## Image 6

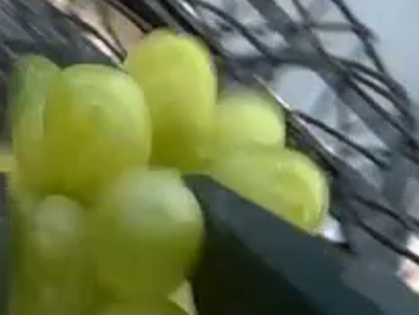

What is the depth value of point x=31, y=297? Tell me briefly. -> Looks like 9.1 cm.
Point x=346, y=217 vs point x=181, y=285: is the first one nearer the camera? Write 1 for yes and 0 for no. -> 0
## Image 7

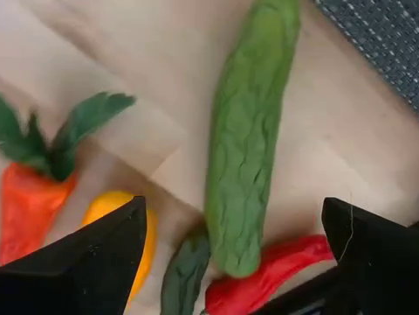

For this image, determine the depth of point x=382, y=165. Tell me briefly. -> Its depth is about 16.8 cm.
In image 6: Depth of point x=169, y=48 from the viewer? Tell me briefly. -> Estimated at 11.2 cm.
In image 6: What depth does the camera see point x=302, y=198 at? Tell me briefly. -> 10.6 cm, roughly.
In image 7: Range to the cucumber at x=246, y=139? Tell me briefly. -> Estimated at 13.1 cm.
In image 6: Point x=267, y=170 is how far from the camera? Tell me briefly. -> Somewhere near 10.7 cm.
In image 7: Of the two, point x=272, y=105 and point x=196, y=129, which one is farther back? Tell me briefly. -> It's point x=196, y=129.
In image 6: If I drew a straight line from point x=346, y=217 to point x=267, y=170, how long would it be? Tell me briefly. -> That's roughly 30.8 cm.
